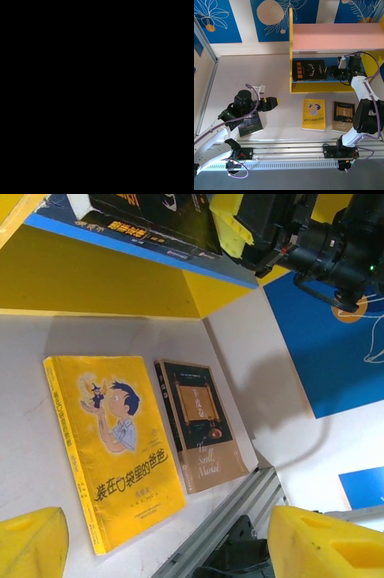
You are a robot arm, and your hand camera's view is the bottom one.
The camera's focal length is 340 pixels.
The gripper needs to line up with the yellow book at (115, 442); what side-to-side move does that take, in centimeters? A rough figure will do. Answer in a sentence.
Compared with the fingertips, the yellow book at (115, 442) sits off to the side by 6 cm left.
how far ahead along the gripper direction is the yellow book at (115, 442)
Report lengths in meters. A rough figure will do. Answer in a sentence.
Ignoring sideways offset, the yellow book at (115, 442) is ahead of the fingertips along the approach axis by 0.25 m.
